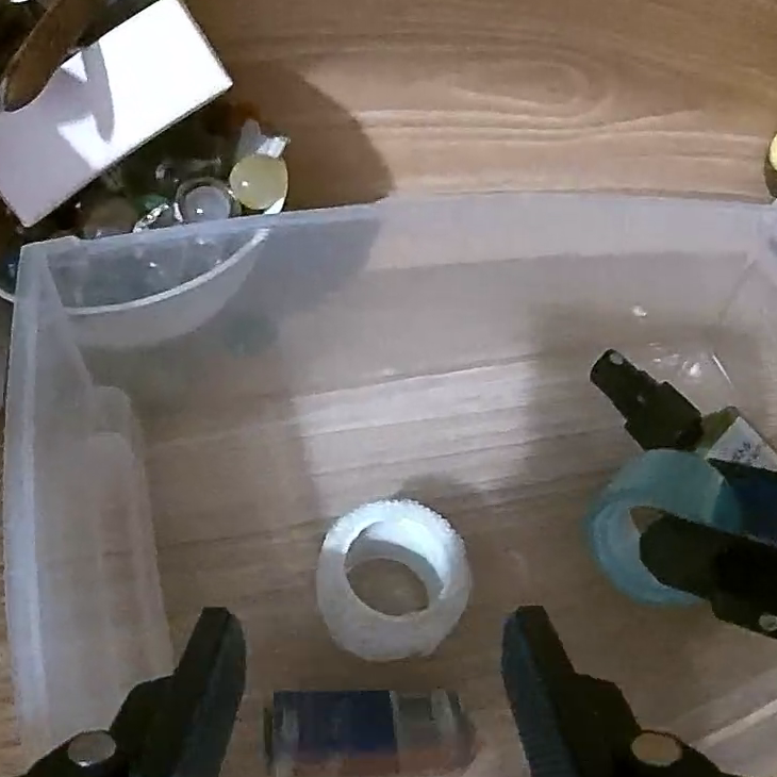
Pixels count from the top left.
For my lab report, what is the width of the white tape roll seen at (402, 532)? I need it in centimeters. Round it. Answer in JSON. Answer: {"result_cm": 4}
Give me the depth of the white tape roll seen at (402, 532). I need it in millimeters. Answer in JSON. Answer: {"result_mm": 169}
